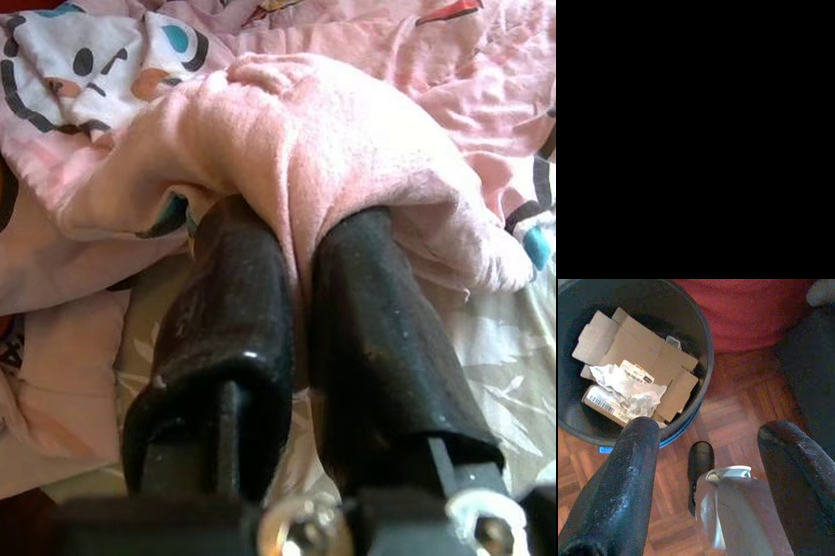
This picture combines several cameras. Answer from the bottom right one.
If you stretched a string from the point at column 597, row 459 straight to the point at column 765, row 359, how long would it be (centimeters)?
55.9 centimeters
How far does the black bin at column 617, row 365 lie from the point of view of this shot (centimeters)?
51.0 centimeters
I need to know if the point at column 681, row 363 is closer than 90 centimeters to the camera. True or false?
true
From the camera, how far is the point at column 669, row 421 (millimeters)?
483 millimeters
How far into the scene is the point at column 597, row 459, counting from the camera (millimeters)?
645 millimeters
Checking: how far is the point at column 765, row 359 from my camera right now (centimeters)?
68.8 centimeters
